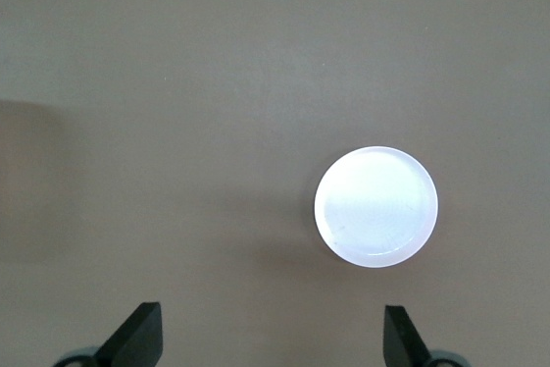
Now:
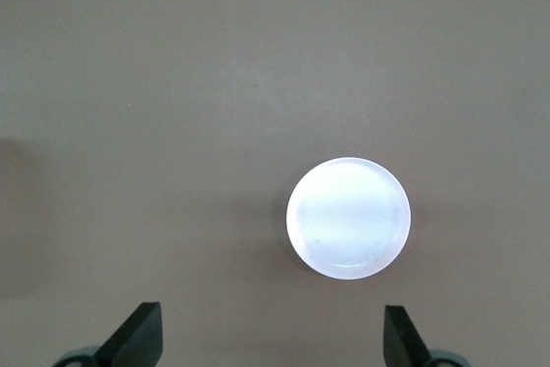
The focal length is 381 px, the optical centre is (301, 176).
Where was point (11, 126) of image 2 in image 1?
[45, 92]
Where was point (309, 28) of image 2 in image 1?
[351, 15]
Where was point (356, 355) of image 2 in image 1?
[371, 343]
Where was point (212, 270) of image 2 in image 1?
[235, 249]
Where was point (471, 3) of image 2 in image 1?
[514, 1]
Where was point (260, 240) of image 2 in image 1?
[285, 223]
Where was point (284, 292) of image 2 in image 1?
[306, 276]
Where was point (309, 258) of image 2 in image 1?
[333, 244]
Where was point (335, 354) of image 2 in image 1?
[351, 341]
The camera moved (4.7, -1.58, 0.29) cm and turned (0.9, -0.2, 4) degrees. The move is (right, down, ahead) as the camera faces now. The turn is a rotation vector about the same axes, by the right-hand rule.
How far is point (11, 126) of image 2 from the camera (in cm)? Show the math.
Match in image 1: (45, 92)
Lens distortion: small
Corrected for the turn = (45, 92) rotated by (-0.9, 0.2, -4) degrees = (43, 116)
Shift in x = 43 - 11 = 32 px
Pixels from centre = 43 - 301 = -258 px
Depth = (focal length * move right - pixels from centre * move ahead) / shift = (381 * 4.7 - (-258) * 0.29) / 32 = (1790.7 - (-74.82)) / 32 = 1865.52 / 32 = 58.3 cm
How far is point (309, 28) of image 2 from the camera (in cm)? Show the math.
Match in image 1: (351, 15)
Lens distortion: small
Corrected for the turn = (351, 15) rotated by (-0.9, 0.2, -4) degrees = (341, 19)
Shift in x = 341 - 309 = 32 px
Pixels from centre = 341 - 301 = 40 px
Depth = (focal length * move right - pixels from centre * move ahead) / shift = (381 * 4.7 - 40 * 0.29) / 32 = (1790.7 - 11.6) / 32 = 1779.1 / 32 = 55.6 cm
